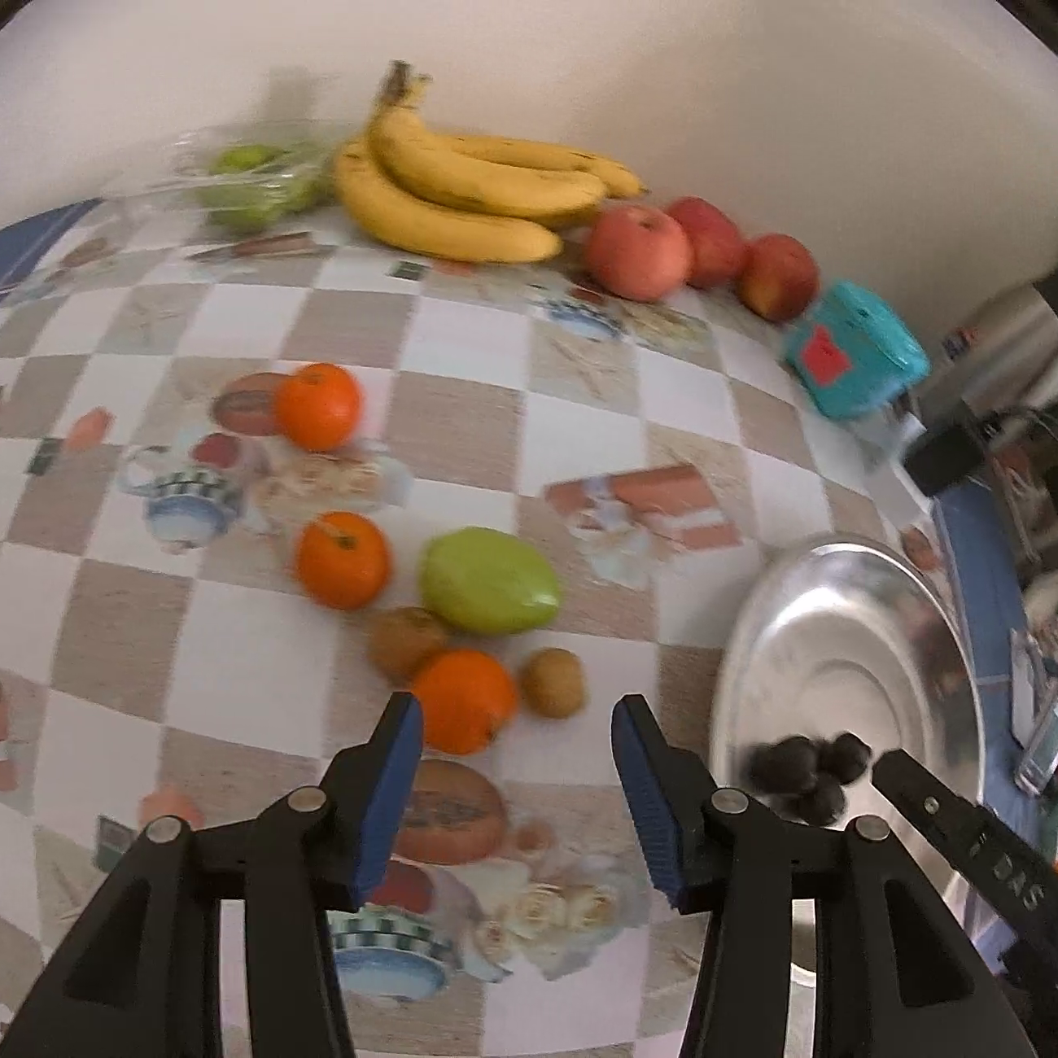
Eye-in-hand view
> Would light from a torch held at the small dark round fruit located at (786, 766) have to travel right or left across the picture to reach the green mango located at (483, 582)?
left
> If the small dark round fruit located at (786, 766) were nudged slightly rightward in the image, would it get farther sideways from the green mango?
yes
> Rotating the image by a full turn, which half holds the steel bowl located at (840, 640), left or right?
right
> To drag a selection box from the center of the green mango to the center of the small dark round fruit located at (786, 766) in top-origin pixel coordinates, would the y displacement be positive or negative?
positive
